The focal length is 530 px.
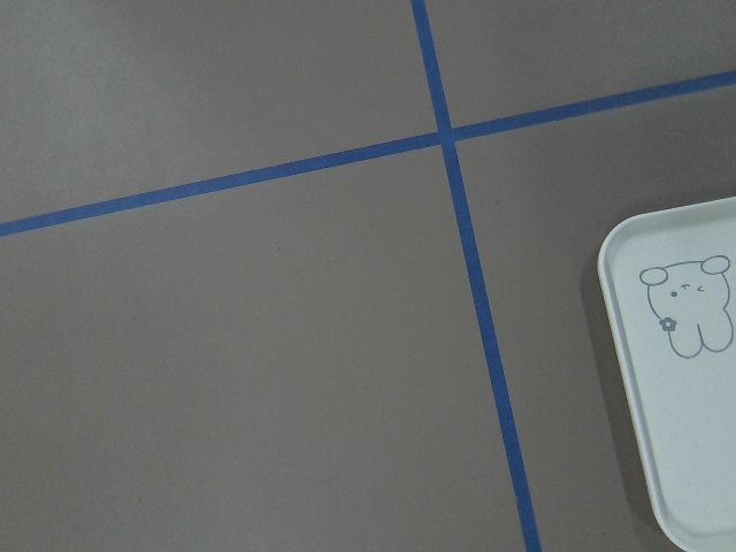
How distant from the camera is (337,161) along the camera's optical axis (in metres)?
0.389

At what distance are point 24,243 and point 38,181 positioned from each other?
49 millimetres

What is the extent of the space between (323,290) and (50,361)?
0.207 m

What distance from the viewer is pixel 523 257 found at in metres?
0.370

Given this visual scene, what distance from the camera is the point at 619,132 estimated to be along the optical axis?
0.375 meters

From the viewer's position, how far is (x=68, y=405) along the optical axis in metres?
0.384

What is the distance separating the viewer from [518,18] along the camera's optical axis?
1.281 feet

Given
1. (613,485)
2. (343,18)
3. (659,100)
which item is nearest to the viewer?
(613,485)

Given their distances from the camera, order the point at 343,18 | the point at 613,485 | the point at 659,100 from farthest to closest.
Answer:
the point at 343,18 > the point at 659,100 > the point at 613,485

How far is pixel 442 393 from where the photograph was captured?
0.364 m

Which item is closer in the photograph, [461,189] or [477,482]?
[477,482]

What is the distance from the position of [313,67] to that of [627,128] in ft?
0.754

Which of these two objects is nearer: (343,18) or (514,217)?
(514,217)

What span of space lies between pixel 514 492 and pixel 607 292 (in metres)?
0.145

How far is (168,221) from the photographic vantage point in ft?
1.292

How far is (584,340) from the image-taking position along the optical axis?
360 millimetres

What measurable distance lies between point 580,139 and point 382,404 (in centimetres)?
23.1

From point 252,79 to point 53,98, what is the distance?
15.8 cm

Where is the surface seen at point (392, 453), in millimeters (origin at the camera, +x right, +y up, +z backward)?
(16, -118, -362)

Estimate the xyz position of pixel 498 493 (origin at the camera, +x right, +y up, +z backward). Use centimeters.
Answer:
(8.6, -14.2, -35.4)

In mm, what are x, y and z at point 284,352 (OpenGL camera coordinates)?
(-59, -52, -376)

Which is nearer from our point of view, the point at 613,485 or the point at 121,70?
the point at 613,485

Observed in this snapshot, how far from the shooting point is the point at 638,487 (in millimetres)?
347
